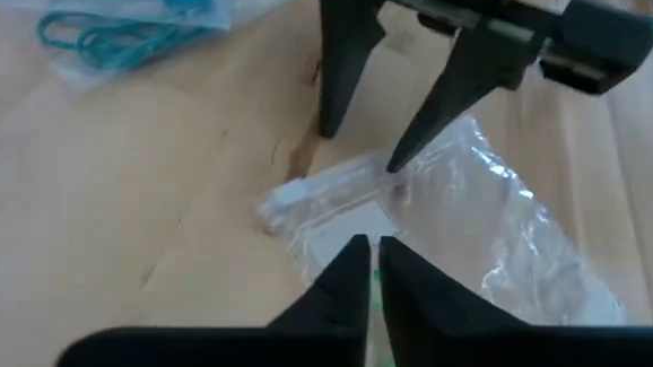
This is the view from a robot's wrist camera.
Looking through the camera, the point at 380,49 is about 10.2 in away.
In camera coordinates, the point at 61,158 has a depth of 6.3 in.
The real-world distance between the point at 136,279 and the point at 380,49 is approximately 8.2 in.
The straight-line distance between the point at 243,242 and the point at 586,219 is 8.7 in.
